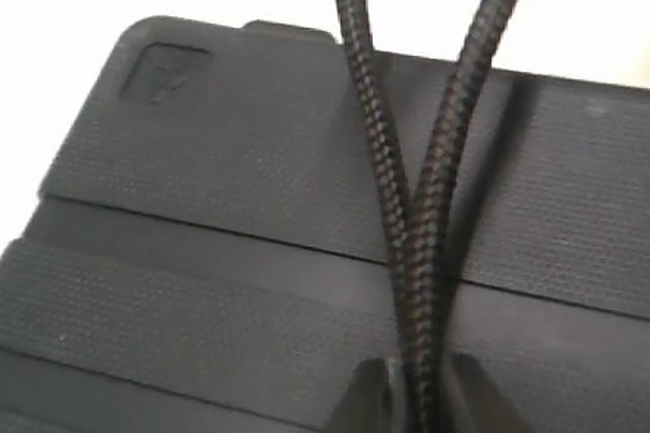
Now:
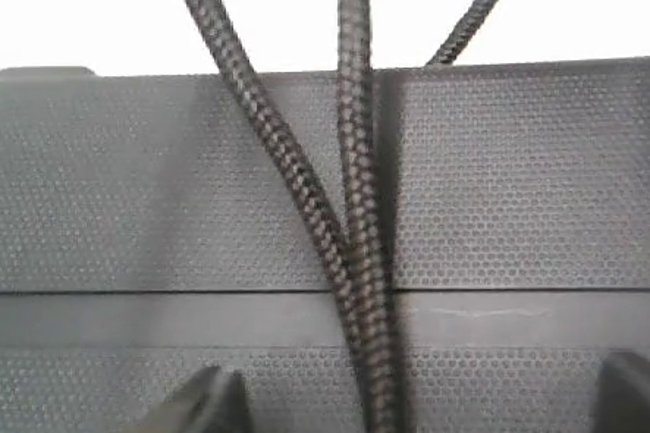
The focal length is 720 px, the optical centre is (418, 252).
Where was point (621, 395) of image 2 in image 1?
on the gripper
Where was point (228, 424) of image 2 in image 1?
on the gripper
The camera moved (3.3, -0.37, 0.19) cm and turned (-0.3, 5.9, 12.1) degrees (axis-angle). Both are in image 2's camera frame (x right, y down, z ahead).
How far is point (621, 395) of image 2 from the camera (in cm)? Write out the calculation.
Match in image 1: it moves with the camera, so can't triangulate
Estimated depth ≈ 10.7 cm
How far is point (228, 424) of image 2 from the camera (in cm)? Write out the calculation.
Match in image 1: it moves with the camera, so can't triangulate
Estimated depth ≈ 10.6 cm
